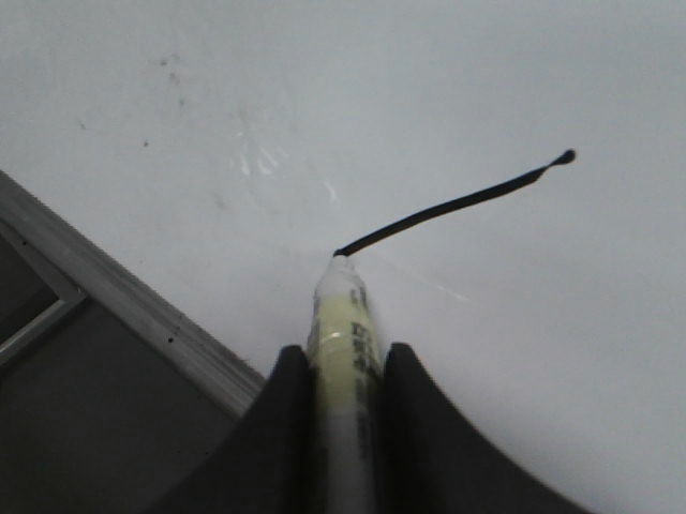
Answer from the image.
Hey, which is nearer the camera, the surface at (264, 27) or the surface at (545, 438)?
the surface at (545, 438)
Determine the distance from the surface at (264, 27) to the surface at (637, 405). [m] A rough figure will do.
0.17 meters
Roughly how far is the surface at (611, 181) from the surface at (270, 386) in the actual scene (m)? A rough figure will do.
0.10 meters
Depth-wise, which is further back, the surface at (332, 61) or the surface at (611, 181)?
the surface at (332, 61)
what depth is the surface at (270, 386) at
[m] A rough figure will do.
0.09 meters
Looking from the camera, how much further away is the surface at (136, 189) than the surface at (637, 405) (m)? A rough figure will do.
0.08 meters
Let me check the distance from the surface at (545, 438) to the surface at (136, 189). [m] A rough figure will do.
0.18 meters
